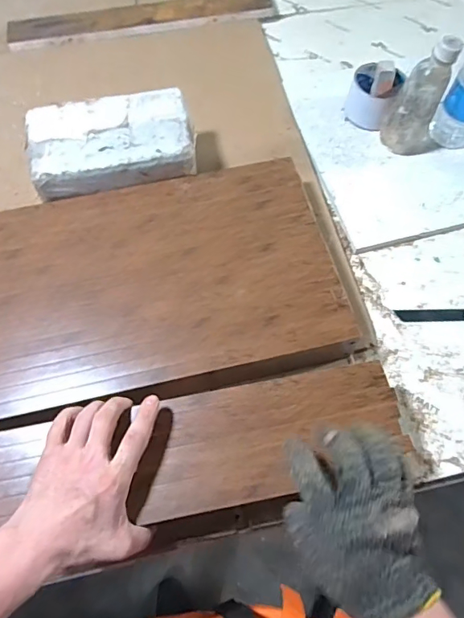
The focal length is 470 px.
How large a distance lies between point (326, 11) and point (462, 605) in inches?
54.06

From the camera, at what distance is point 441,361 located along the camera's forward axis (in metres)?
0.563

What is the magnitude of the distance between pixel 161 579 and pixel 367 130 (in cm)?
116.1

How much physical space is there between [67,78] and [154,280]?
446 millimetres

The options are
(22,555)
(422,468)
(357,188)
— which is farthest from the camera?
(357,188)

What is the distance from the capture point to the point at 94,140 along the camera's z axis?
1.881 feet

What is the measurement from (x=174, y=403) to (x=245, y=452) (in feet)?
0.274

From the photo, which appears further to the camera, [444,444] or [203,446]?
[444,444]

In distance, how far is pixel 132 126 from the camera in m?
0.583

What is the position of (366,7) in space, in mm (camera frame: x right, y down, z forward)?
(240, -539, 839)

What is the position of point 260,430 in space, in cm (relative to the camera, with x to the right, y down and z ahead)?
(2.8, 11.9, 45.8)

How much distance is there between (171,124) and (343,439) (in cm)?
42.6

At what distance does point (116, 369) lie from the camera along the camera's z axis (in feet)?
1.593

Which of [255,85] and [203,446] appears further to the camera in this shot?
[255,85]

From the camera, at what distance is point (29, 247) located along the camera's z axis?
55.3 centimetres

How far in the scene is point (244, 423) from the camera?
1.515 feet

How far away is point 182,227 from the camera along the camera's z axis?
56.6 centimetres

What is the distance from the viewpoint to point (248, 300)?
1.708ft

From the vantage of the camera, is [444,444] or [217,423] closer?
[217,423]

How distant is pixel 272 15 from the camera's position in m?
0.828

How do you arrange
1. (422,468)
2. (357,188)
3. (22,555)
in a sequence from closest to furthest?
(22,555) → (422,468) → (357,188)

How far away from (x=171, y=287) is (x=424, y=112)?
1.349ft

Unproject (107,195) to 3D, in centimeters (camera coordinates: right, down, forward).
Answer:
(-15.6, -14.2, 58.5)
